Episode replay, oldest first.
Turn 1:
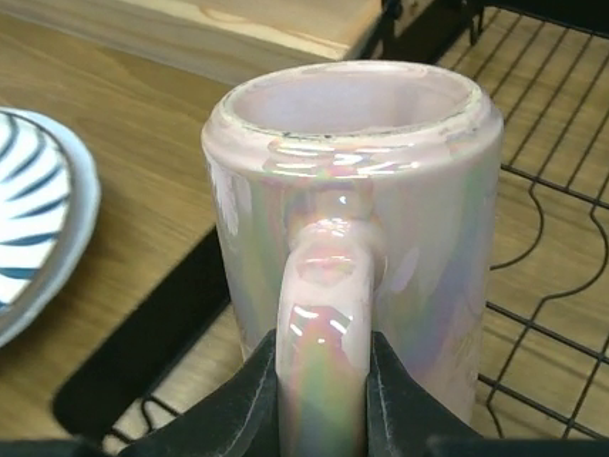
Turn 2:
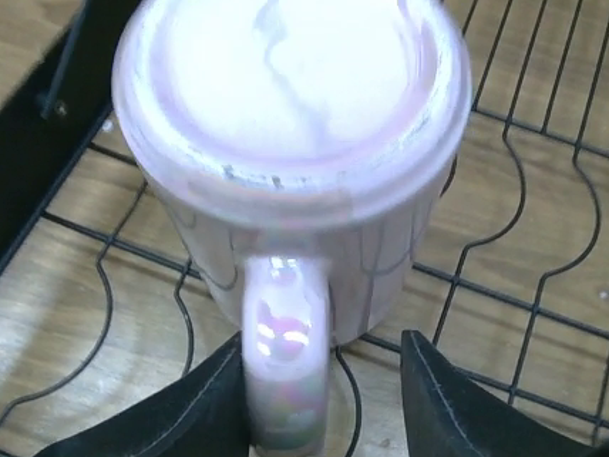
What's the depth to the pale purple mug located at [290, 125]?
~12.1 centimeters
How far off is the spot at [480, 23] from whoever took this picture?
~32.6 centimeters
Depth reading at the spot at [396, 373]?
~23.7 centimeters
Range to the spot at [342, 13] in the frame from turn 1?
~47.8 centimeters
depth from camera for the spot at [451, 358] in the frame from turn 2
~24.0 centimeters
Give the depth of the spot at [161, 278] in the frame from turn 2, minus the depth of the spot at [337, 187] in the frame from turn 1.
12.6 centimeters
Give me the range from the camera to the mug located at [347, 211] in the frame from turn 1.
~13.2 centimeters
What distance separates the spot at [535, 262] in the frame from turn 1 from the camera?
~31.0 centimeters
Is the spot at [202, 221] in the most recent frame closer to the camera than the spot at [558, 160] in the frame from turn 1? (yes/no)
yes
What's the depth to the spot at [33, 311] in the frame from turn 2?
~25.1 centimeters
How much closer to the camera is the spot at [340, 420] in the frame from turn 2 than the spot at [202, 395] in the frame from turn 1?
6.3 centimeters
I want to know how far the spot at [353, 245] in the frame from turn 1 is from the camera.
~13.0 centimeters
